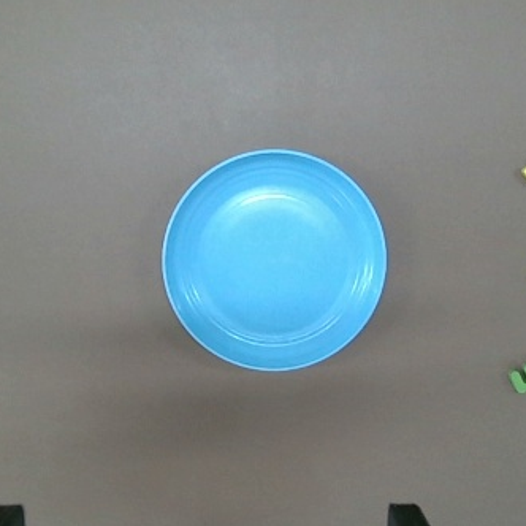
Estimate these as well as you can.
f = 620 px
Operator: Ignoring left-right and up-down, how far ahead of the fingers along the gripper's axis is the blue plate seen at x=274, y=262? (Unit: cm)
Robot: 40.4
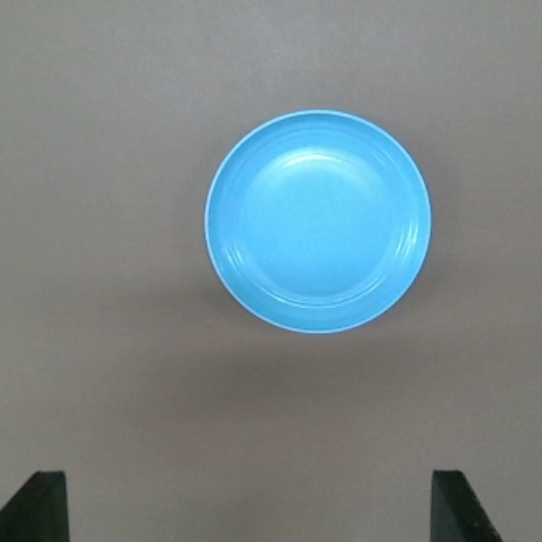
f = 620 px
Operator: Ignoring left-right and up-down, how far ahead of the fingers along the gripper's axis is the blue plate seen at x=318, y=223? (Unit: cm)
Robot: 40.3
